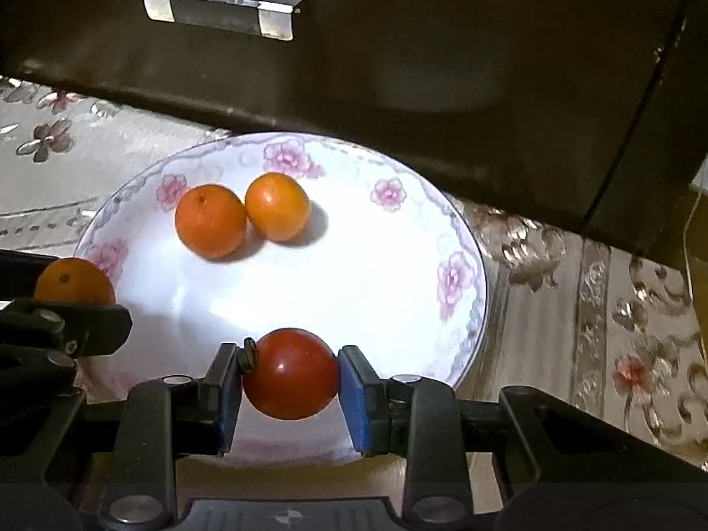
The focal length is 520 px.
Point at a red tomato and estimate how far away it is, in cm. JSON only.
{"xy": [294, 378], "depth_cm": 12.7}
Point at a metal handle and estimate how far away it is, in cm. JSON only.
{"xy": [220, 5], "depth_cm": 24.5}
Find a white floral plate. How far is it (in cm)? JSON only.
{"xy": [383, 274], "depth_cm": 24.2}
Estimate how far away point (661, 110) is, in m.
0.200
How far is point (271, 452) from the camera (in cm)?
16.6
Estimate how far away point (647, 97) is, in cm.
20.1
